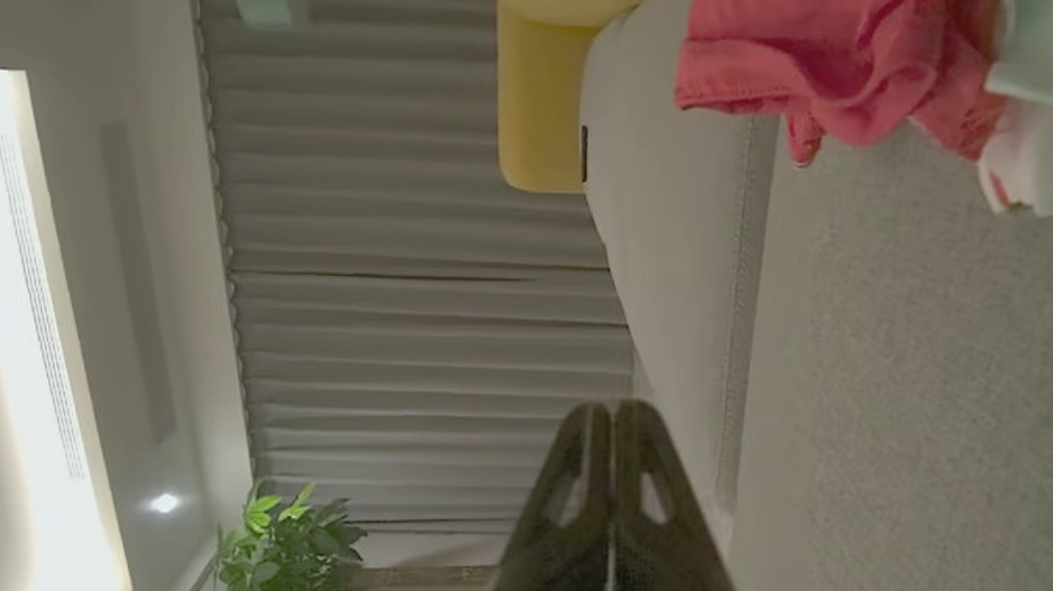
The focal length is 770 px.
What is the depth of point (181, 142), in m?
3.60
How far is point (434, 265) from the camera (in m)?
3.92
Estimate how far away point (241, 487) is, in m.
4.26
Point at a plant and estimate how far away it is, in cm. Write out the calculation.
Pixel: (287, 555)
Edges: (216, 577), (354, 582)
Span in the image = √((354 - 216)² + (582 - 577)²) = 138 px
True span ≈ 60.7 cm
Distance from the camera = focal length × true span / span in the image = 770 × 60.7 / 138 = 338.7 cm
